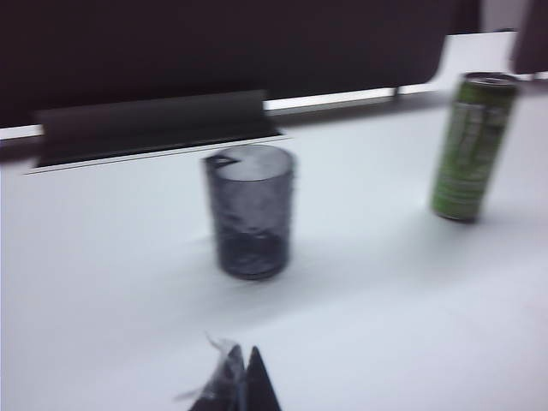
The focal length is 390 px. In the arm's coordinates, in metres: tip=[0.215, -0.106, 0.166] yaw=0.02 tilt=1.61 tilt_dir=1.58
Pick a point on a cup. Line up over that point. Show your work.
Cup: at (250, 210)
Where the gripper would land: below the image
Error right in the image ≈ -0.019 m
Error up in the image ≈ 0.205 m
Image right, in the arm's axes = (cos(yaw), sin(yaw)) = (cos(0.02), sin(0.02)) = (1.000, 0.020)
Image up, in the arm's axes = (-sin(yaw), cos(yaw)) = (-0.020, 1.000)
Move = error right * image right + error up * image up = -0.019 * (1.000, 0.020) + 0.205 * (-0.020, 1.000) = (-0.023, 0.205) m
New position = tip + move = (0.215, -0.106) + (-0.023, 0.205) = (0.192, 0.099) m
Length of the move = sqrt((-0.023)^2 + 0.205^2) = 0.206 m
Lined up before moving (within 0.02 m)? 0.206 >= 0.02, so no
